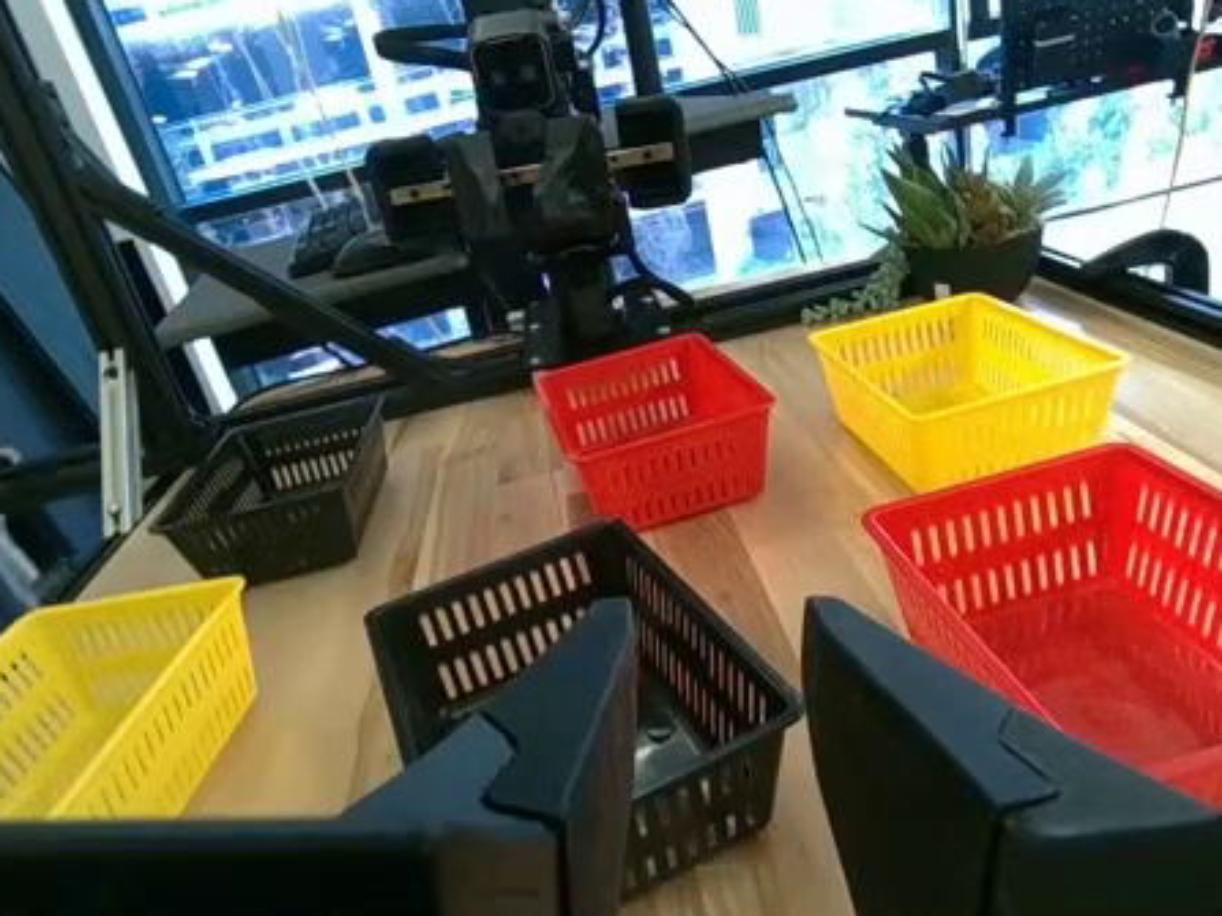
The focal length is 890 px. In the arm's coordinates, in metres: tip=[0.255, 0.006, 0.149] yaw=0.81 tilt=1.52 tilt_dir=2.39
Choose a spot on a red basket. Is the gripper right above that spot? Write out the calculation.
Red basket: at (1114, 594)
Where the gripper would land: below the picture
Error right in the picture ≈ 0.150 m
Error up in the picture ≈ 0.211 m
Picture right, in the arm's axes = (cos(yaw), sin(yaw)) = (cos(0.81), sin(0.81)) = (0.689, 0.724)
Picture up, in the arm's axes = (-sin(yaw), cos(yaw)) = (-0.724, 0.689)
Move = error right * picture right + error up * picture up = 0.150 * (0.689, 0.724) + 0.211 * (-0.724, 0.689) = (-0.049, 0.254) m
Target = tip + move = (0.255, 0.006) + (-0.049, 0.254) = (0.206, 0.260) m
Length of the move = sqrt((-0.049)^2 + 0.254^2) = 0.259 m
Lined up (within 0.02 m)? 0.259 >= 0.02, so no
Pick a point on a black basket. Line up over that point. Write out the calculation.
Black basket: at (457, 635)
Where the gripper would land: below the picture
Error right in the picture ≈ -0.107 m
Error up in the picture ≈ 0.204 m
Picture right, in the arm's axes = (cos(yaw), sin(yaw)) = (cos(0.81), sin(0.81)) = (0.689, 0.724)
Picture up, in the arm's axes = (-sin(yaw), cos(yaw)) = (-0.724, 0.689)
Move = error right * picture right + error up * picture up = -0.107 * (0.689, 0.724) + 0.204 * (-0.724, 0.689) = (-0.221, 0.063) m
Target = tip + move = (0.255, 0.006) + (-0.221, 0.063) = (0.034, 0.069) m
Length of the move = sqrt((-0.221)^2 + 0.063^2) = 0.230 m
Lined up already (within 0.02 m)? 0.230 >= 0.02, so no
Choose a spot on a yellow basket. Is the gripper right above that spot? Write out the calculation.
Yellow basket: at (83, 723)
Where the gripper would land: below the picture
Error right in the picture ≈ -0.294 m
Error up in the picture ≈ 0.225 m
Picture right, in the arm's axes = (cos(yaw), sin(yaw)) = (cos(0.81), sin(0.81)) = (0.689, 0.724)
Picture up, in the arm's axes = (-sin(yaw), cos(yaw)) = (-0.724, 0.689)
Move = error right * picture right + error up * picture up = -0.294 * (0.689, 0.724) + 0.225 * (-0.724, 0.689) = (-0.365, -0.058) m
Target = tip + move = (0.255, 0.006) + (-0.365, -0.058) = (-0.110, -0.052) m
Length of the move = sqrt((-0.365)^2 + (-0.058)^2) = 0.370 m
Lined up (within 0.02 m)? 0.370 >= 0.02, so no
